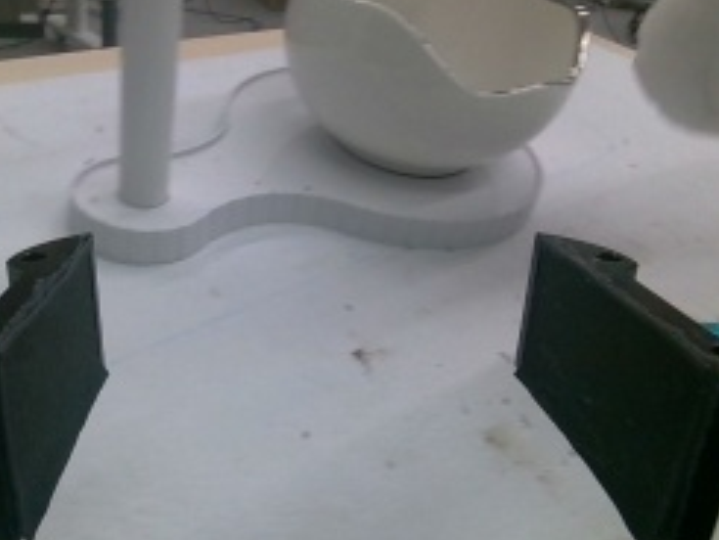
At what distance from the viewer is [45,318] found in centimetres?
7.7

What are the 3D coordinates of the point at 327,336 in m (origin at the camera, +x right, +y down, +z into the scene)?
(-0.012, 0.024, 0.232)

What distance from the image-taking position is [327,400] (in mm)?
208

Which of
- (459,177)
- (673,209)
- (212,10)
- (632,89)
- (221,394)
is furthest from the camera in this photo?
(212,10)

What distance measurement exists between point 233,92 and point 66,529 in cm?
25.2

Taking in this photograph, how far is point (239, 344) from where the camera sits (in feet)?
0.711

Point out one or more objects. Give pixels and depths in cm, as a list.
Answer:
- white bowl [432, 57]: 25.1 cm

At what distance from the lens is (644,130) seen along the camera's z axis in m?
0.482

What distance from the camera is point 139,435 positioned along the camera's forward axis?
178 millimetres

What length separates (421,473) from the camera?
0.196m

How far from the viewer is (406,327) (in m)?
0.247

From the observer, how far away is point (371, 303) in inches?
9.97

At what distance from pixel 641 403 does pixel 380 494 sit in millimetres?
114

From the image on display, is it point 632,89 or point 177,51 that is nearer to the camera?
point 177,51

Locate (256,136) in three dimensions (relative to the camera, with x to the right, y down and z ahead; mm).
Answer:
(-51, -66, 310)

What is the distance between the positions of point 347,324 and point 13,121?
19.7cm

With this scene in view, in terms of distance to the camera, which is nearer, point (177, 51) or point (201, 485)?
point (201, 485)

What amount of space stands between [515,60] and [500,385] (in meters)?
0.176
